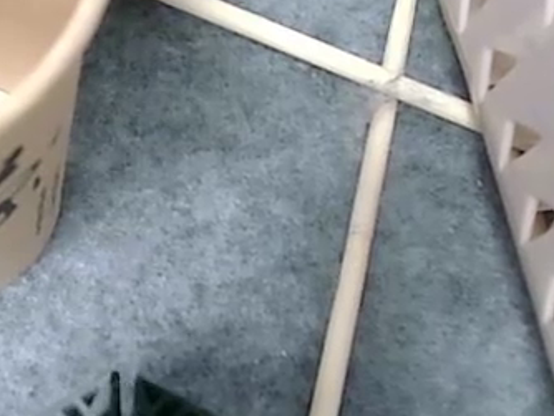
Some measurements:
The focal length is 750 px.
(1) From the camera, how far is the chopstick seen at (354, 264)?
Solution: 17.4 centimeters
(2) Please verify whether the lens is less than 40 centimeters from point (269, 297).
Solution: Yes
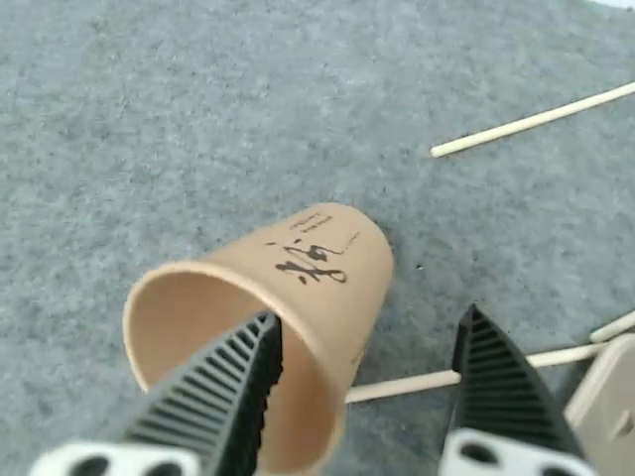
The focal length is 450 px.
(3) From the camera, how far is point (68, 255)?
Solution: 21.3 centimeters
(4) Please verify whether the lens is less than 20 centimeters from point (21, 88).
Solution: No
